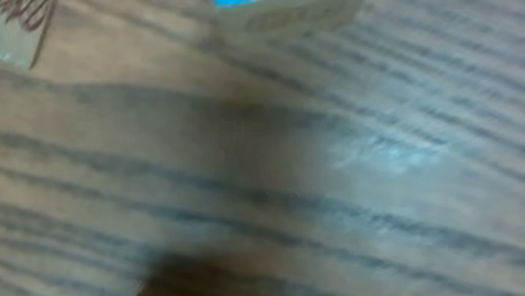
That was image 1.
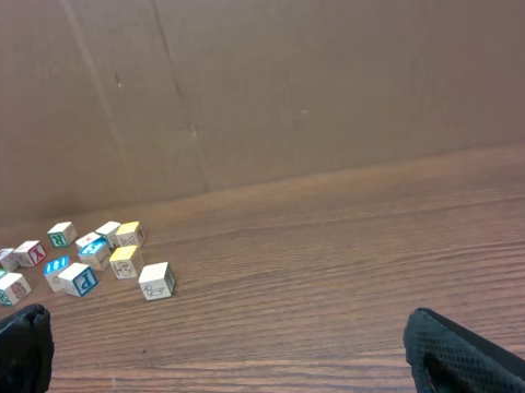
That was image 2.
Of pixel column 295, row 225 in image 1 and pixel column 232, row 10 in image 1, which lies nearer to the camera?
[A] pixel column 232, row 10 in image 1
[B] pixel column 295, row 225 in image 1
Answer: [A] pixel column 232, row 10 in image 1
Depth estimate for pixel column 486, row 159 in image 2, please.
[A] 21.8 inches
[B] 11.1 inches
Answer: [A] 21.8 inches
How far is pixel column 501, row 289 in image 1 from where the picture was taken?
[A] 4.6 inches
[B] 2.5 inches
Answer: [A] 4.6 inches
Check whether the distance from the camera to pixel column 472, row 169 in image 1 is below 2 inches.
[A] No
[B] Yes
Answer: [A] No
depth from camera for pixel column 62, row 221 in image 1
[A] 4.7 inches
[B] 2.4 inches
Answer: [A] 4.7 inches
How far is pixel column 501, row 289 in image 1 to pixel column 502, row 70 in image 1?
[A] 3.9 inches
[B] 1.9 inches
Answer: [B] 1.9 inches
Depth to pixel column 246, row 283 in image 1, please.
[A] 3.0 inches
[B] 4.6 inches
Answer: [B] 4.6 inches
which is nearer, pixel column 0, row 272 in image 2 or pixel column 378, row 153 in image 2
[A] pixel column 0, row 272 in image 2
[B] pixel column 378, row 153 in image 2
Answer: [A] pixel column 0, row 272 in image 2
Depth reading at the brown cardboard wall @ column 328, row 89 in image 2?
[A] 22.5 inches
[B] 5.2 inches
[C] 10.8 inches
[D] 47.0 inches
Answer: [A] 22.5 inches
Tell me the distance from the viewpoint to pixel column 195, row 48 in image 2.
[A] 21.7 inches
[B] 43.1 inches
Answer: [A] 21.7 inches
